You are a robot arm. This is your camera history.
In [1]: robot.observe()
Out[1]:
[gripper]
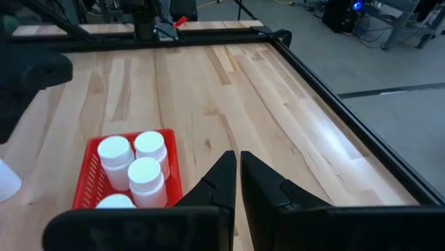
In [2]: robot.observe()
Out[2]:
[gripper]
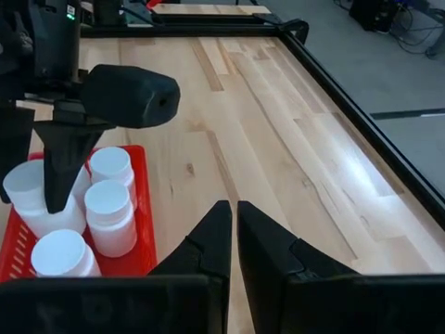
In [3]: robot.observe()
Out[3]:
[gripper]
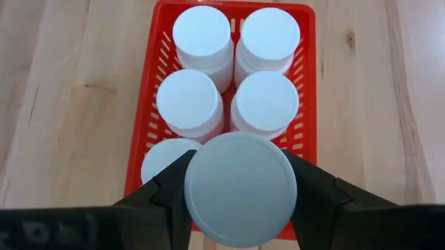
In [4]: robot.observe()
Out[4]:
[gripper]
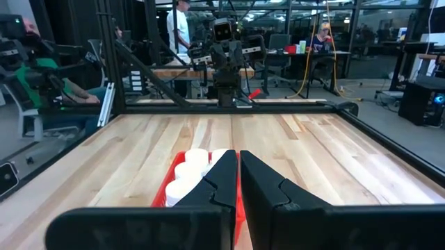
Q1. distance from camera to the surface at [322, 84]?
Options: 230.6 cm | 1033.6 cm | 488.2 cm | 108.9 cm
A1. 488.2 cm

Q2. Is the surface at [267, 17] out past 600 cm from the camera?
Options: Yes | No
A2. No

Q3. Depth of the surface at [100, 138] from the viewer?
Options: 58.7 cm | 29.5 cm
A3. 58.7 cm

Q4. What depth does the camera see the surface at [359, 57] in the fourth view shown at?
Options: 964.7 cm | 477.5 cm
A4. 477.5 cm

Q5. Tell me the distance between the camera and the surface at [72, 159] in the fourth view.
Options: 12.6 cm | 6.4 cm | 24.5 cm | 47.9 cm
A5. 47.9 cm

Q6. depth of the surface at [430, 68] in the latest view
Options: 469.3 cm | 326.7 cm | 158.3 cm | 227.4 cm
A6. 326.7 cm

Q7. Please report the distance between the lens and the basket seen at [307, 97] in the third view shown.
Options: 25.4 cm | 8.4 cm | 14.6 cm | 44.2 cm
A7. 14.6 cm

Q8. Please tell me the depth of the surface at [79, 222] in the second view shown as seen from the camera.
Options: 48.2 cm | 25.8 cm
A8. 25.8 cm

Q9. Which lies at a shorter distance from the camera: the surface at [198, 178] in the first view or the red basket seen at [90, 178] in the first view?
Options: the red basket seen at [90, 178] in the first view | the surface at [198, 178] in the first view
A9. the red basket seen at [90, 178] in the first view

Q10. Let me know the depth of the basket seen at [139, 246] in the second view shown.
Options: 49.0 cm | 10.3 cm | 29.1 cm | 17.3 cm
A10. 29.1 cm

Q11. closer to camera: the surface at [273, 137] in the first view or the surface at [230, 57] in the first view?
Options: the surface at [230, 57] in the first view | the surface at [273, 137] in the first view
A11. the surface at [273, 137] in the first view

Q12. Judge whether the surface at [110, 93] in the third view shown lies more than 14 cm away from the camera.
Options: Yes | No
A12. Yes

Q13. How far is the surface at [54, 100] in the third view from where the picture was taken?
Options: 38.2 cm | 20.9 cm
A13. 20.9 cm

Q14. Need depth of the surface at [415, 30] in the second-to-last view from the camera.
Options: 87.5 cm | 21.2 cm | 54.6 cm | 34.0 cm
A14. 21.2 cm

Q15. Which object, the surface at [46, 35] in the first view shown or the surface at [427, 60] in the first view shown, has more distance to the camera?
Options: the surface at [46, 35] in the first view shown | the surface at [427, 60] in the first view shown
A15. the surface at [427, 60] in the first view shown

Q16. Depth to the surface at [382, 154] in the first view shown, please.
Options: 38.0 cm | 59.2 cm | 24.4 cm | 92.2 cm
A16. 38.0 cm

